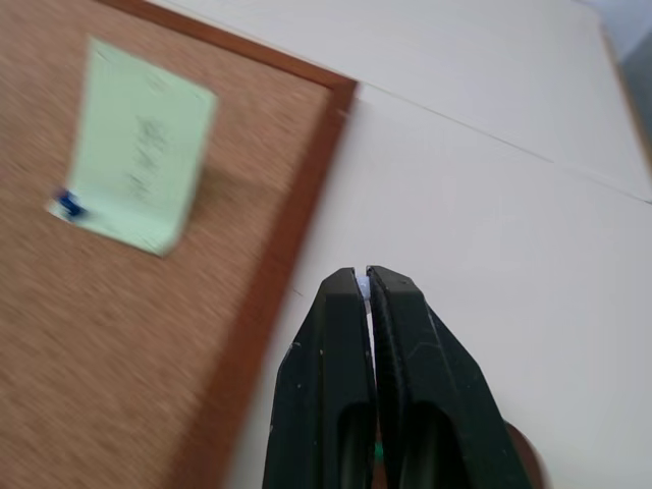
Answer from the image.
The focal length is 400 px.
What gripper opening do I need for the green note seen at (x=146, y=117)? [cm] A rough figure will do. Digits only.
5

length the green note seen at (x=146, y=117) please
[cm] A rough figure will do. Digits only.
7

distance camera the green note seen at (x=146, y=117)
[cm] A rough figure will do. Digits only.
15

